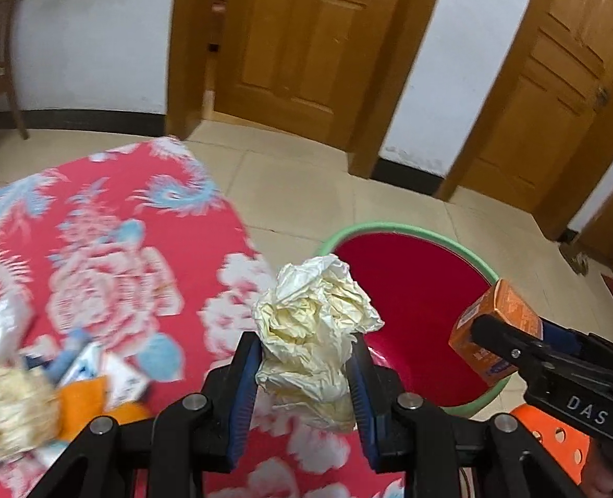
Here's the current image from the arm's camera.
**Question:** Depth reading at pixel (377, 61)? Reply in plain English.
**Answer:** The z-distance from the camera to pixel (377, 61) is 123.6 centimetres.

**Question:** Say which is more distant from the camera: pixel (129, 210) or pixel (156, 50). Reply in plain English.
**Answer:** Of pixel (129, 210) and pixel (156, 50), the more distant from the viewpoint is pixel (156, 50).

**Question:** distance camera pixel (134, 461)
Reply in plain English.
**Answer:** The distance between the lens and pixel (134, 461) is 5.7 centimetres.

**Question:** Depth of pixel (236, 485) from the viewer? Reply in plain English.
**Answer:** The scene depth at pixel (236, 485) is 15.1 centimetres.

**Question:** Find the distance between pixel (290, 226) and the camera. Reply in plain English.
**Answer:** The z-distance from the camera to pixel (290, 226) is 114.0 centimetres.

**Question:** Depth to pixel (242, 181), please. Reply in plain English.
**Answer:** Measured from the camera, pixel (242, 181) is 125.7 centimetres away.

**Question:** How far is pixel (129, 210) away from pixel (156, 50)? Reply in plain English.
**Answer:** Going straight from pixel (129, 210) to pixel (156, 50) covers 121.4 centimetres.

